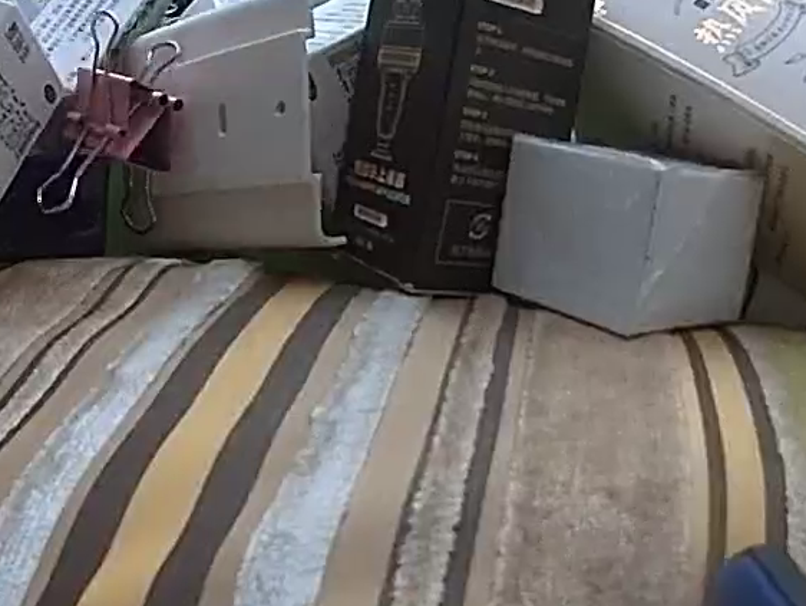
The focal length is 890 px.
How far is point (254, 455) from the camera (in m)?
0.136
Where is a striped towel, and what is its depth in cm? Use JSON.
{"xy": [333, 544], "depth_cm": 11.7}
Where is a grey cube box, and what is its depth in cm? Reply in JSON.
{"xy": [627, 241], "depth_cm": 16.8}
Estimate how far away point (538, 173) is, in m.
0.182
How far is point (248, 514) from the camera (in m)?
0.124
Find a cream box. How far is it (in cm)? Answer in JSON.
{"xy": [792, 98], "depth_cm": 17.2}
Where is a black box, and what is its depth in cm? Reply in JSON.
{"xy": [469, 98], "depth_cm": 18.5}
